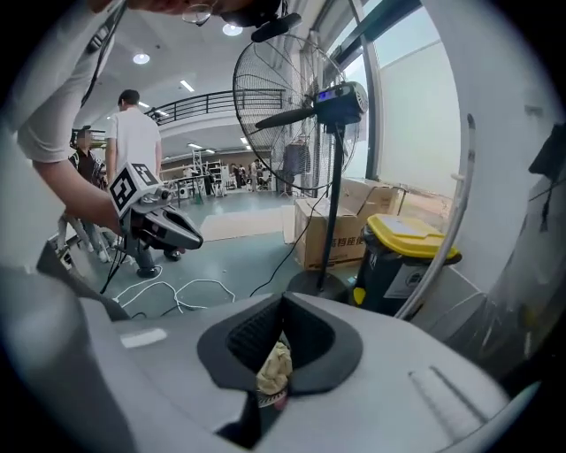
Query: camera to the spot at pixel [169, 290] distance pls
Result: roughly 799 millimeters
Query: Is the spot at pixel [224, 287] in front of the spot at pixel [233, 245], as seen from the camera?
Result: yep
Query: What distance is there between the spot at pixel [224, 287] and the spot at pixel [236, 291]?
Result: roughly 109 millimeters
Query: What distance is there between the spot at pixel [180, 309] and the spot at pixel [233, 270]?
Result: roughly 501 millimeters
